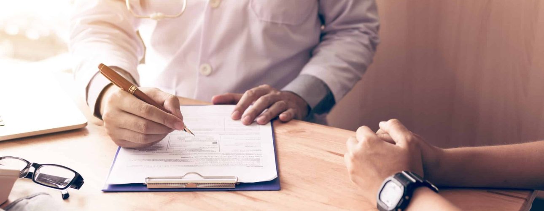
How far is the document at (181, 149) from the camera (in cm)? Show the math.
Edge pixels: (115, 155), (276, 153)
True size ~ 29.9 cm
Size in the image = sqrt((276 - 115)**2 + (155 - 153)**2) = 161 px
Focal length ~ 420 px
Depth = focal length * true size / size in the image = 420 * 29.9 / 161 = 78.0 cm
